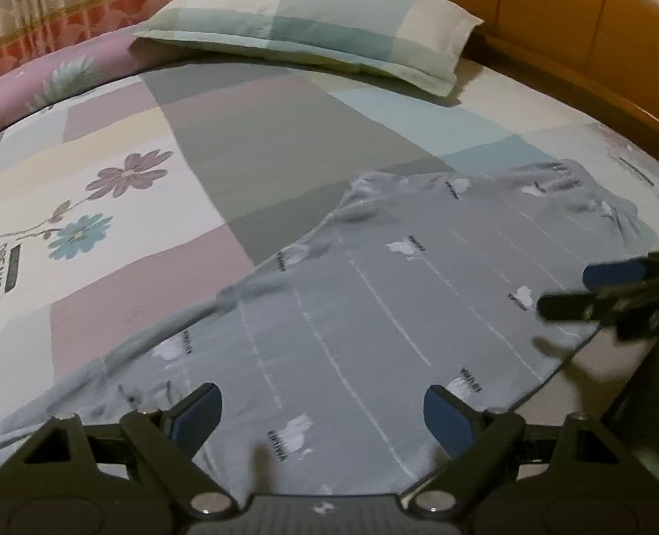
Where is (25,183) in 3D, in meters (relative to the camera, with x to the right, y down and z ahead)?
(-0.422, -0.130, 0.402)

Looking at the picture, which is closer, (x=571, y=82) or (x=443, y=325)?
(x=443, y=325)

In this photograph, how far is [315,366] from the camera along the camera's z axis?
0.724ft

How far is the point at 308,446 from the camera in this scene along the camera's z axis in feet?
0.610

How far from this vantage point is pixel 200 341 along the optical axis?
0.753ft

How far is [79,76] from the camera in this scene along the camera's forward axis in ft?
2.128

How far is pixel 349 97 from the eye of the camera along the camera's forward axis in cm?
54.2

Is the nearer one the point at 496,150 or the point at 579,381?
the point at 579,381

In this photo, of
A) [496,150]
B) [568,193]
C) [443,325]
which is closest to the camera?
[443,325]

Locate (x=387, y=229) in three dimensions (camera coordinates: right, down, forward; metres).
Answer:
(0.047, -0.031, 0.310)

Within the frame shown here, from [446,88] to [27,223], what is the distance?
0.600 meters

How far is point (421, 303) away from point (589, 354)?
13.7cm

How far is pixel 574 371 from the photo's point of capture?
0.726 ft

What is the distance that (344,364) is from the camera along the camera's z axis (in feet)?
0.729

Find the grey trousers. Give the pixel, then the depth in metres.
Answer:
(379,313), 0.250 metres

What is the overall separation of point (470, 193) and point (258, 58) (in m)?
0.578

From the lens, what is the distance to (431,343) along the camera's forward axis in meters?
0.234

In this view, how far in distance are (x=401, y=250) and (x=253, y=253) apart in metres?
0.115
